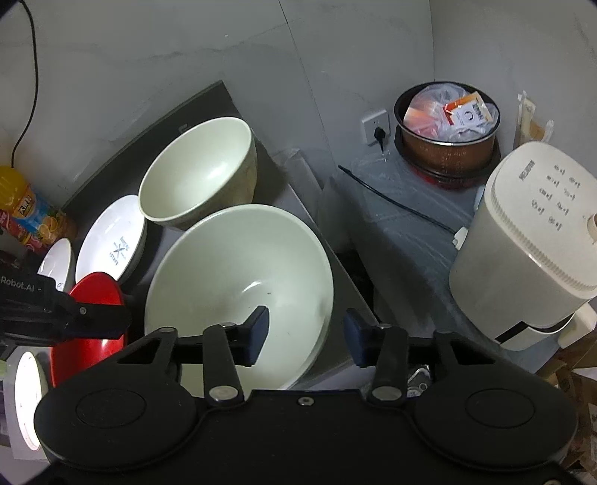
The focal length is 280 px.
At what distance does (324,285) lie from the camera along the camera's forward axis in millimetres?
165

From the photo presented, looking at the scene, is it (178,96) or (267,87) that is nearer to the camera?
(178,96)

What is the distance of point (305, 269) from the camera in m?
0.20

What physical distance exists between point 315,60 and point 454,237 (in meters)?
0.45

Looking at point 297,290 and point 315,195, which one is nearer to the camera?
point 297,290

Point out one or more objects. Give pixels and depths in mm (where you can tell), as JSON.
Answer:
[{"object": "red bowl", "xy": [93, 298]}, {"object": "white rice cooker", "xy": [533, 238], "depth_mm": 196}, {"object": "orange drink bottle", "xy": [26, 208]}]

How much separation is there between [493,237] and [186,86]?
527mm

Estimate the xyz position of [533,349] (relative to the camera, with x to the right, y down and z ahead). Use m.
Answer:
(0.363, 0.169, 0.312)

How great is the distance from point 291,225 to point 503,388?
15.9 centimetres

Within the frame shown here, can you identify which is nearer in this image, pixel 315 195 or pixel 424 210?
pixel 424 210

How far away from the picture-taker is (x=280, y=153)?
61.9 centimetres

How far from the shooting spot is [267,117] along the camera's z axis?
537 mm

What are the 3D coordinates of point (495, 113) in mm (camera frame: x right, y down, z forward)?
(354, -249, 390)

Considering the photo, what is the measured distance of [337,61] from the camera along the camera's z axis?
0.50 metres

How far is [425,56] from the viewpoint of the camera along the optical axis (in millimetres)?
558

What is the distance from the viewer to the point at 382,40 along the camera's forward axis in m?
0.49

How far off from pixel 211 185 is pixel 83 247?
0.25 metres

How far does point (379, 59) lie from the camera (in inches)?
20.80
